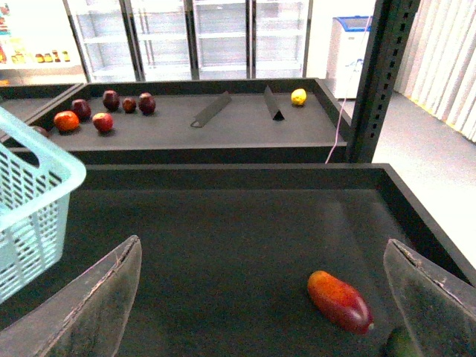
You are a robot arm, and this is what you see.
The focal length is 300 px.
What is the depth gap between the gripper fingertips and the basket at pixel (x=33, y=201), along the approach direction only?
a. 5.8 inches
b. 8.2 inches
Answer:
b.
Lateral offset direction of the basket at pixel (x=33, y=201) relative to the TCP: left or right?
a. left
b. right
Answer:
a.
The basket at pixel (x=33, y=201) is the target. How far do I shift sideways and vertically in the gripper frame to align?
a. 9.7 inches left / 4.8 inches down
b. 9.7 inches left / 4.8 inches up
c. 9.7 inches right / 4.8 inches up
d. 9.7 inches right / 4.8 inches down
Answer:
a.
